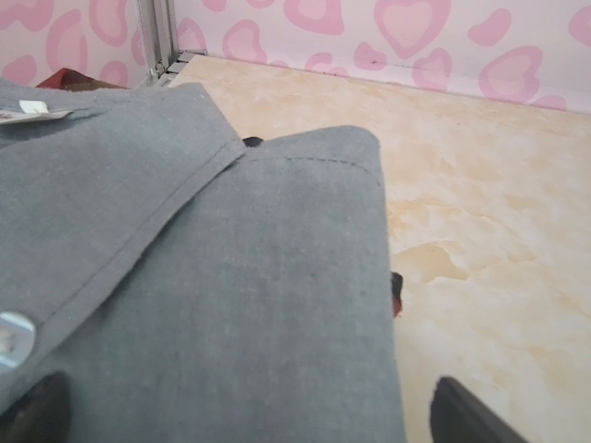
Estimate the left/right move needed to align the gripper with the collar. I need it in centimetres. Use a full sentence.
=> Lining my fingers up with the collar takes a sideways move of 5.8 centimetres left.
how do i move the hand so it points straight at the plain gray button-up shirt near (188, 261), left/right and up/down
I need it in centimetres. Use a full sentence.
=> The alignment correction needed for the plain gray button-up shirt in the gripper's frame is 1.6 centimetres left and 1.3 centimetres up.
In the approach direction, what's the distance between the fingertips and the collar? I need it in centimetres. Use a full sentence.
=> Only counting the approach direction, the collar is forward of the fingertip plane by 2.6 centimetres.
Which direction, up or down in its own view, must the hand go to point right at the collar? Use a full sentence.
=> In image space, the end effector points at the collar after moving up.
